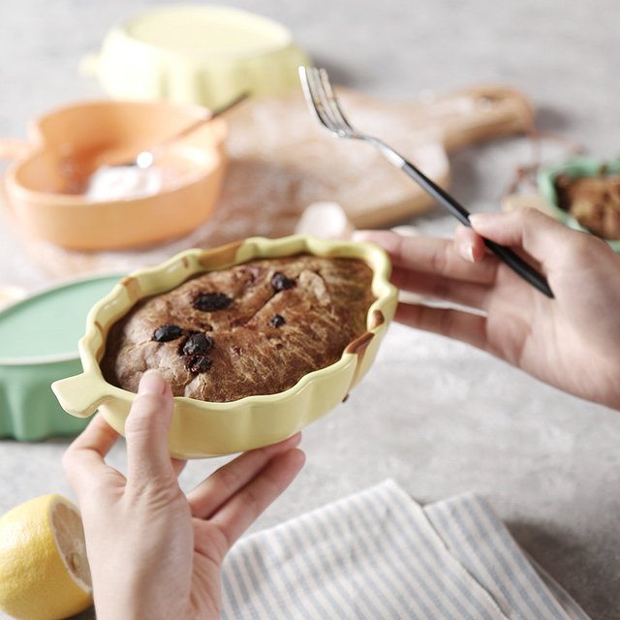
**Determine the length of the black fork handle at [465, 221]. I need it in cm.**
11.2 cm.

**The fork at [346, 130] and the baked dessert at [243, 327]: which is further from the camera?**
The fork.

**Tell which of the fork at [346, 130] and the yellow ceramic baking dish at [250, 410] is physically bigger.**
The fork.

